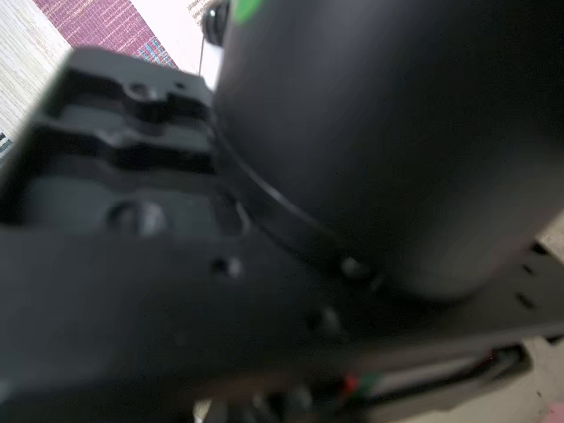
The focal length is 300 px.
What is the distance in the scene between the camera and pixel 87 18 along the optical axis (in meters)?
0.513

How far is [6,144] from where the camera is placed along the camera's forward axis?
557 millimetres

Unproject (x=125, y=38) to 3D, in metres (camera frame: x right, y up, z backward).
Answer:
(-0.271, 0.280, -0.536)

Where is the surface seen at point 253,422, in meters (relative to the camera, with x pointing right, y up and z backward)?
(-0.004, -0.028, -0.042)

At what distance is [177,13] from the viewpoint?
0.539 m

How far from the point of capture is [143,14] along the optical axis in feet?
1.732

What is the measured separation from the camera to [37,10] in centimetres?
49.4

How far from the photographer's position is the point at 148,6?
0.525m

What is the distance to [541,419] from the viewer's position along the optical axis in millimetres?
215

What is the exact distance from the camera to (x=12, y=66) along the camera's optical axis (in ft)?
1.689

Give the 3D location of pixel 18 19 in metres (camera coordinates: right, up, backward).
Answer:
(-0.417, 0.283, -0.494)

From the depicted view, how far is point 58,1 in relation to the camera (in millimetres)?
495
